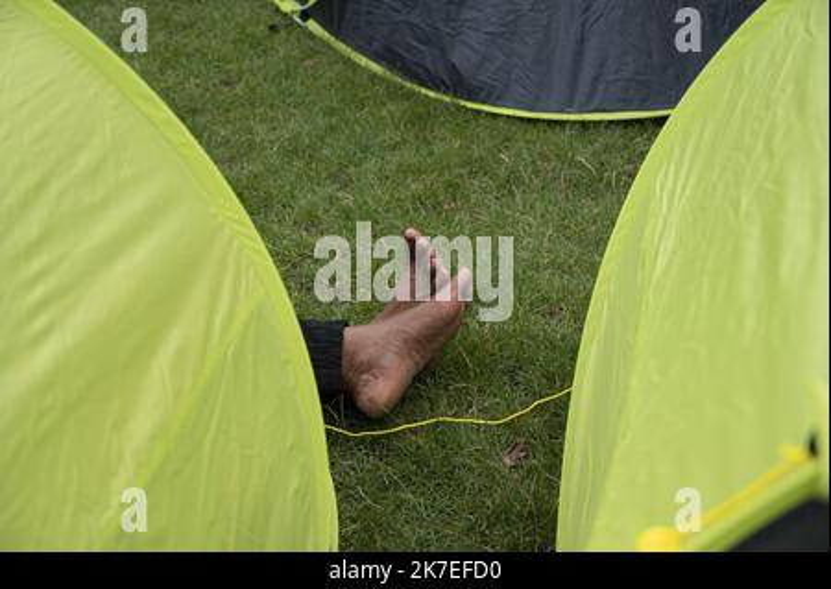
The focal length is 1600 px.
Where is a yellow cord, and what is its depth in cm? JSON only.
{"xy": [449, 420], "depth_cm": 228.9}
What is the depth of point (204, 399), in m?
1.834
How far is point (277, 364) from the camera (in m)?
1.939
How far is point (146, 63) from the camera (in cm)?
333.7
